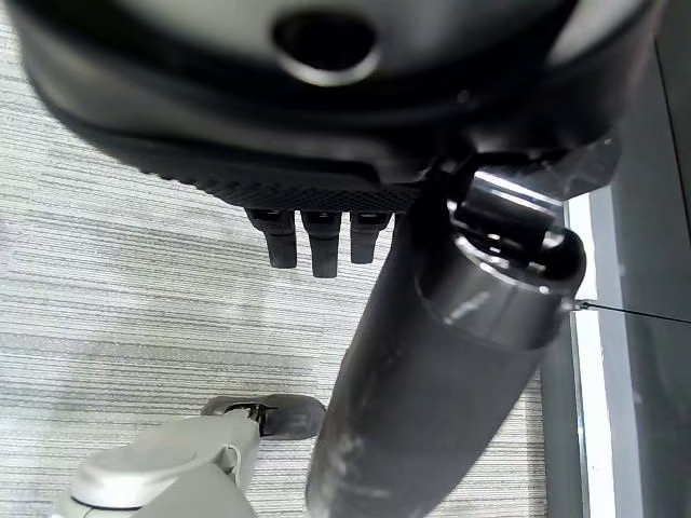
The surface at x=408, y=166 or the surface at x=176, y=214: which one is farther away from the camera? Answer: surface at x=176, y=214
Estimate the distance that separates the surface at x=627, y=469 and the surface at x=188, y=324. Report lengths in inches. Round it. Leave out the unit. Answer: 28
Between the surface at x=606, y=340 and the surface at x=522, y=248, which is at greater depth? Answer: surface at x=606, y=340
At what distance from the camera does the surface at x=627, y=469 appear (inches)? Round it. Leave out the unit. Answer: 20
